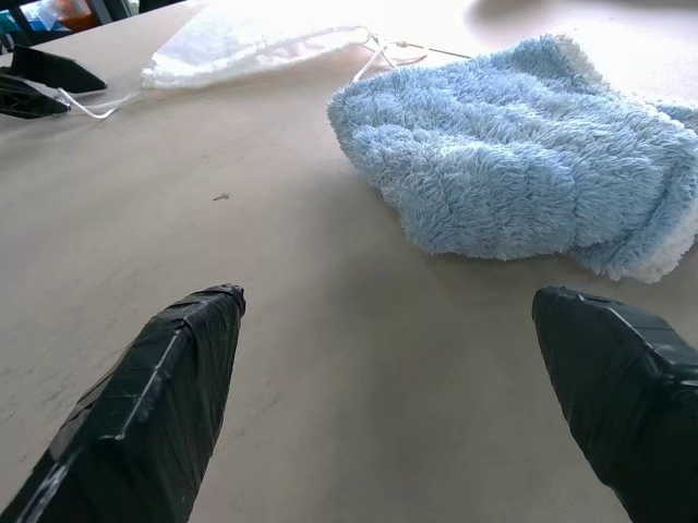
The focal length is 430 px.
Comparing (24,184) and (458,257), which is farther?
(24,184)

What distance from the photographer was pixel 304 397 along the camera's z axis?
126mm

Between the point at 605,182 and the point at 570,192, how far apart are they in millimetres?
11

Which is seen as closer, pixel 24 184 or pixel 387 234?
pixel 387 234

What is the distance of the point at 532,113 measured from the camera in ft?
0.569

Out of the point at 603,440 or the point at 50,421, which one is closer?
the point at 603,440

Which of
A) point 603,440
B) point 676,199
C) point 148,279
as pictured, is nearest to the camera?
point 603,440

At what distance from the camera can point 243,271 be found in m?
0.172

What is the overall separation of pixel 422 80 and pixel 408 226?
0.090 meters

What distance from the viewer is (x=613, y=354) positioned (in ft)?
0.232

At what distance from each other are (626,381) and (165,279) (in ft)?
0.537

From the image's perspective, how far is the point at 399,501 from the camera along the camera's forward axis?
0.101m

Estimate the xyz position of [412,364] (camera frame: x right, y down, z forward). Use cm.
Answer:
(2.0, 3.1, 12.7)

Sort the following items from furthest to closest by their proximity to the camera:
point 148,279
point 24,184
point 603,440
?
point 24,184 → point 148,279 → point 603,440

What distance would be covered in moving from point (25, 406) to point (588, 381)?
170 millimetres

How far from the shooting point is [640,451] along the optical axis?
64 millimetres

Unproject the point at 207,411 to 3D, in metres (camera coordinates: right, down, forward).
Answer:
(-0.024, 0.026, 0.075)

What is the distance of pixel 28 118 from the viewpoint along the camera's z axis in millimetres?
347

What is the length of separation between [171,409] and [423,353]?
0.083 metres

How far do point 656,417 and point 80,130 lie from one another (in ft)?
1.220

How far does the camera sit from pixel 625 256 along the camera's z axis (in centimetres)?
13.1

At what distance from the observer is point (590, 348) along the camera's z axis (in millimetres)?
78

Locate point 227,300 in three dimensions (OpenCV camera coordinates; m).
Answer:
(-0.025, 0.009, 0.094)
